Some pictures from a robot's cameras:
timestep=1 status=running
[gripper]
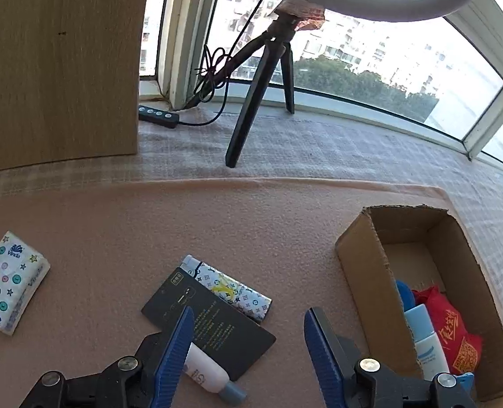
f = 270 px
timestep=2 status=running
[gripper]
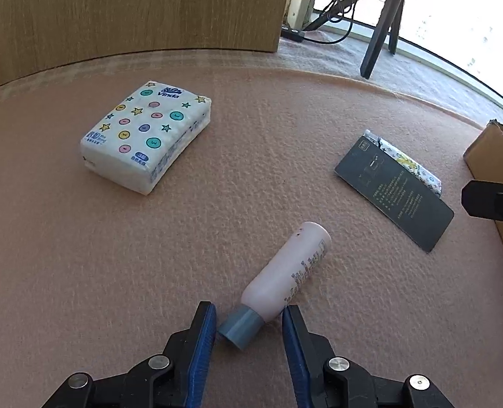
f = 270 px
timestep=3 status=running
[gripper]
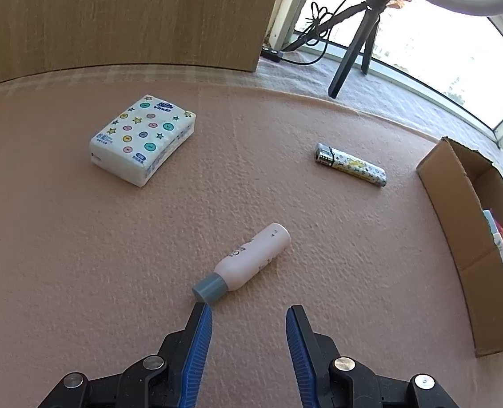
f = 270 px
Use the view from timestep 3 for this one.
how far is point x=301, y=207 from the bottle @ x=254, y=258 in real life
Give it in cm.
7.6 centimetres
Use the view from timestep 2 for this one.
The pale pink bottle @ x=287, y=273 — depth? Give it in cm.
12.2 centimetres
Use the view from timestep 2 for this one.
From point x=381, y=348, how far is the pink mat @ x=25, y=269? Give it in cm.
20.7 centimetres
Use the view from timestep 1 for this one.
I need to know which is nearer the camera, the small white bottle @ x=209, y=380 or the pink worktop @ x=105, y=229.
the small white bottle
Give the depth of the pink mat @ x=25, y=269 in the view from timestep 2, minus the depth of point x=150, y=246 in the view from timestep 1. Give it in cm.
-11.6 centimetres
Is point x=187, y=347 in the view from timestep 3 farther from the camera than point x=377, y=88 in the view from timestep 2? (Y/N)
N
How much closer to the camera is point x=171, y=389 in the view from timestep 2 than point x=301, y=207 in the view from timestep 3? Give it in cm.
15.7 centimetres
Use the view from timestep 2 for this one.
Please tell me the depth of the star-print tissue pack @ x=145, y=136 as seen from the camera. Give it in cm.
14.1 centimetres
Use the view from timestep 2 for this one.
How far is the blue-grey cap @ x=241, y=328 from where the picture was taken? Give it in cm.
10.7 centimetres
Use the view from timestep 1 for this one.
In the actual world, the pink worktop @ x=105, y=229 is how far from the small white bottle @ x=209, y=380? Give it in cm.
16.3 centimetres
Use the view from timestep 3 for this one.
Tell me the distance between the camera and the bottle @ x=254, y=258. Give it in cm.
16.4 centimetres
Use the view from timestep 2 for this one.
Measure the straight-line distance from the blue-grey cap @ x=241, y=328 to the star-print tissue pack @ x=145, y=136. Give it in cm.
11.2 centimetres
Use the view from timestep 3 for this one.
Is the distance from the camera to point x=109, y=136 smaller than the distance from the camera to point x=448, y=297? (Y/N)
Y
